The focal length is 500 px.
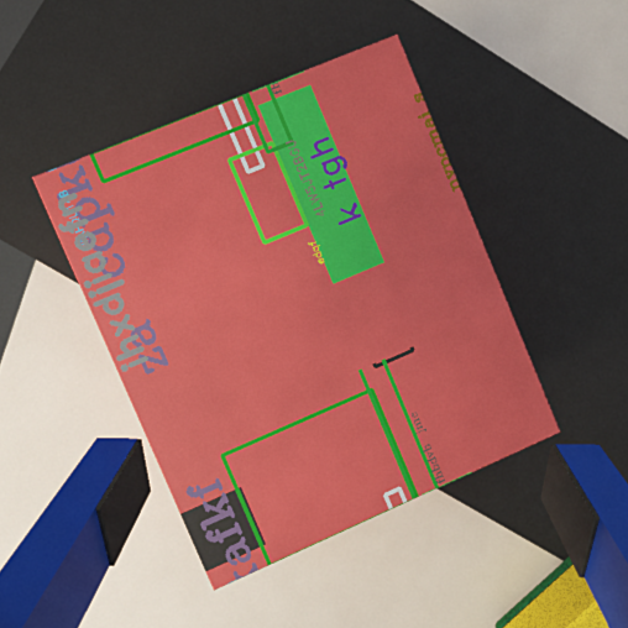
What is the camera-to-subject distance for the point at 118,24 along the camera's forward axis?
0.934 feet

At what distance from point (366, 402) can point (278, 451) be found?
0.04m

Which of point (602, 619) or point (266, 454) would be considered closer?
point (266, 454)

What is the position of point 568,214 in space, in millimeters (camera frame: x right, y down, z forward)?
(156, -61, 300)

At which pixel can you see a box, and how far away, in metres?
(298, 308), 0.212 metres

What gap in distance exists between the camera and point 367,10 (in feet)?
0.95

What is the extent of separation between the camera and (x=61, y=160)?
0.937ft

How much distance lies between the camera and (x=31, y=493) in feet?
0.96

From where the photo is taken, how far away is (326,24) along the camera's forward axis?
290 millimetres

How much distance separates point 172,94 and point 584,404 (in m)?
0.31

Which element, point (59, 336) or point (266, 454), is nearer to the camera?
point (266, 454)

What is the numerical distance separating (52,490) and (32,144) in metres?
0.20

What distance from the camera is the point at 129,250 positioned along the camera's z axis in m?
0.21

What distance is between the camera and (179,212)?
0.683ft

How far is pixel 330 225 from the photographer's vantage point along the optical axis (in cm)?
21.1

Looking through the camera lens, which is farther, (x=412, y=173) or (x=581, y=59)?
(x=581, y=59)

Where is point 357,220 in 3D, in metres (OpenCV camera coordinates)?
(0.019, -0.040, 0.212)

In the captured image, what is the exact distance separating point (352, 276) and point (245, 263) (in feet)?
0.15
